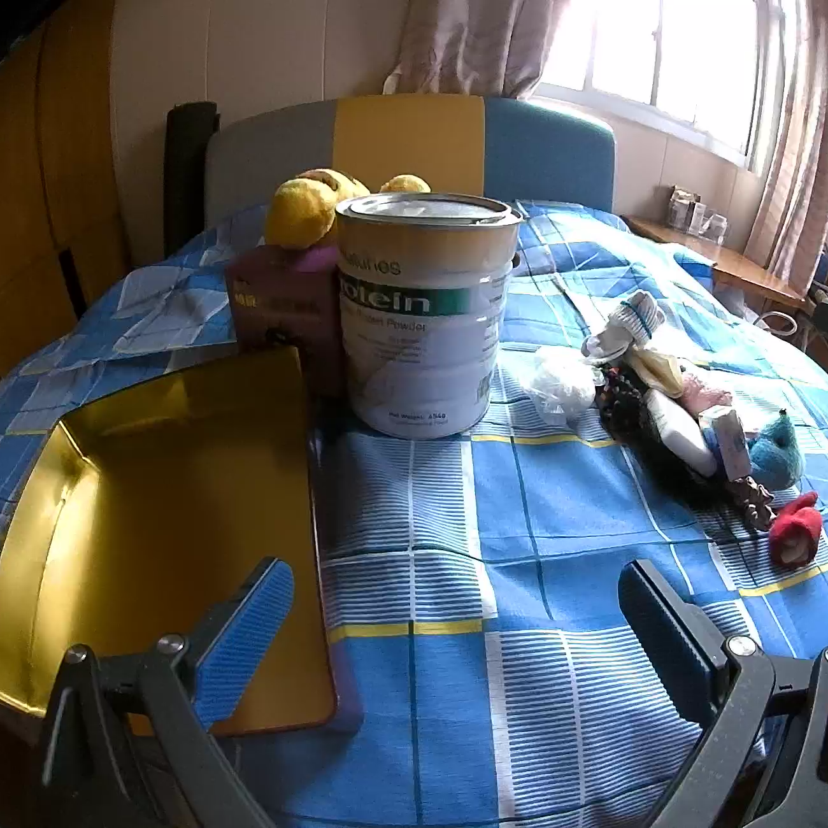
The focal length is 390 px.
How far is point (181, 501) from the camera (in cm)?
23.4
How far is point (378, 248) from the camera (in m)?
0.202
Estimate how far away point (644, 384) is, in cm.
33.8
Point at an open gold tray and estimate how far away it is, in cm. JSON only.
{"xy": [139, 509], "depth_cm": 22.7}
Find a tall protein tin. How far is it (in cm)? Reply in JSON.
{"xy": [423, 318], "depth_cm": 22.8}
